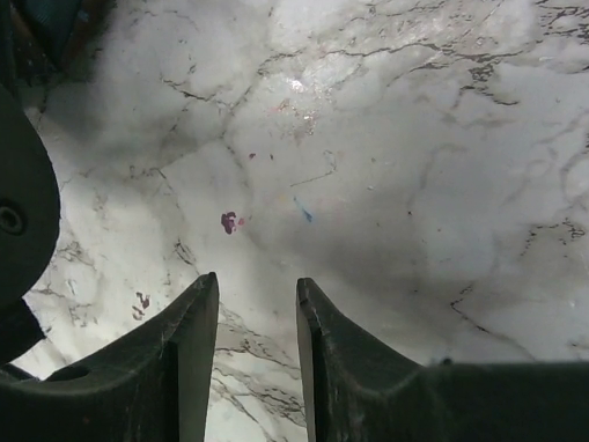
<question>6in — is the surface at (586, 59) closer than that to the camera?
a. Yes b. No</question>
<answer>a</answer>
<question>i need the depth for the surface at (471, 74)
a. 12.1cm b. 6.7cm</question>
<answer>a</answer>
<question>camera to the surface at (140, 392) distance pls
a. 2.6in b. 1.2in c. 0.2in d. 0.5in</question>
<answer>a</answer>
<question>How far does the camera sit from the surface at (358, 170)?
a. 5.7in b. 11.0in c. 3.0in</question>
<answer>a</answer>
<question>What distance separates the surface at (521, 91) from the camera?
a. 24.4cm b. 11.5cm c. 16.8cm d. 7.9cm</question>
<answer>b</answer>
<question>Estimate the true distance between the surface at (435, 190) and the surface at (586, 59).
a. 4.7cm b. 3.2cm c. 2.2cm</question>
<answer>a</answer>
